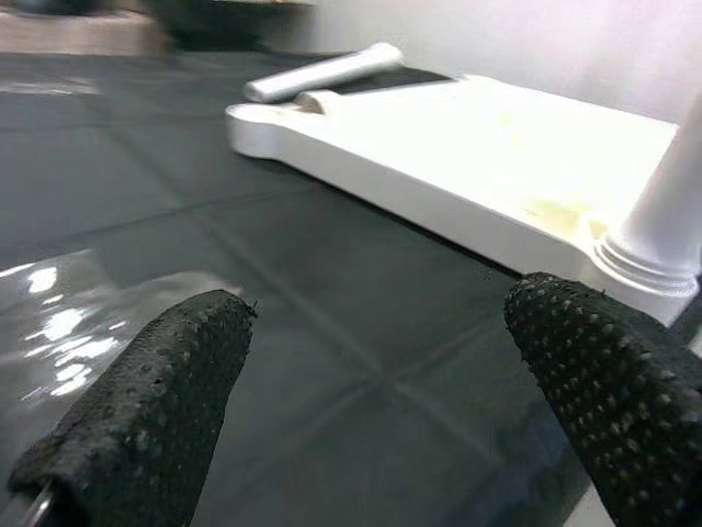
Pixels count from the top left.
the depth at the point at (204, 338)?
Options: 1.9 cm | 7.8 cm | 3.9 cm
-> 7.8 cm
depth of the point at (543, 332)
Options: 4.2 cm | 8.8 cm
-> 8.8 cm
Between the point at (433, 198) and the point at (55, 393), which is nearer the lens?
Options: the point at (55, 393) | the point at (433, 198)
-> the point at (55, 393)
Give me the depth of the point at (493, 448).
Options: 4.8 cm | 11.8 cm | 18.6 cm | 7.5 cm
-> 18.6 cm
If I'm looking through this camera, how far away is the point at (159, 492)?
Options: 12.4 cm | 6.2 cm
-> 6.2 cm
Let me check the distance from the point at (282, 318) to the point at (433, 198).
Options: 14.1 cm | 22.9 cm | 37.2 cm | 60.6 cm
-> 14.1 cm
